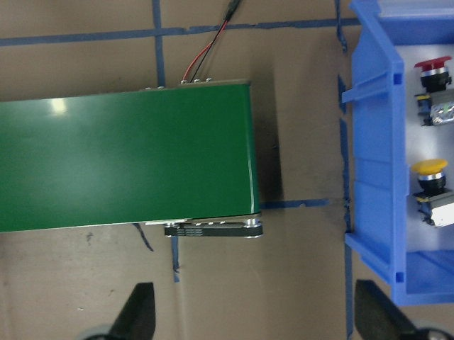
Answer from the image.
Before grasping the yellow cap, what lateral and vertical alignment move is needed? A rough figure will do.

Aligning the claw with the yellow cap in the gripper's frame takes 22 centimetres right and 4 centimetres up.

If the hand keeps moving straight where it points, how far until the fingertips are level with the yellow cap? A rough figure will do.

Along where the gripper points, the separation between its tips and the yellow cap is 23 centimetres.

